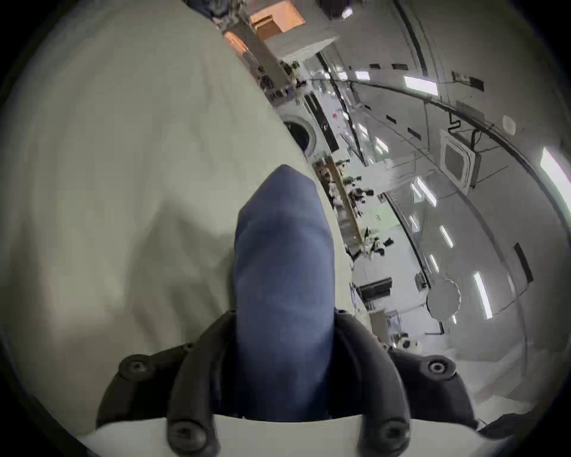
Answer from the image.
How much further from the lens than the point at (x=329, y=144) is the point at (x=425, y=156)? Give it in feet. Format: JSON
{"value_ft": 9.9}
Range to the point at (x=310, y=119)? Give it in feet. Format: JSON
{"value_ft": 3.8}
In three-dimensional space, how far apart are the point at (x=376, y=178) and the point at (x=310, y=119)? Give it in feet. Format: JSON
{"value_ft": 20.3}
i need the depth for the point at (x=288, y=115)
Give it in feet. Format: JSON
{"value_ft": 3.8}
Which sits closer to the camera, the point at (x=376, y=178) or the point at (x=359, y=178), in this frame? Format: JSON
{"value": "point at (x=359, y=178)"}
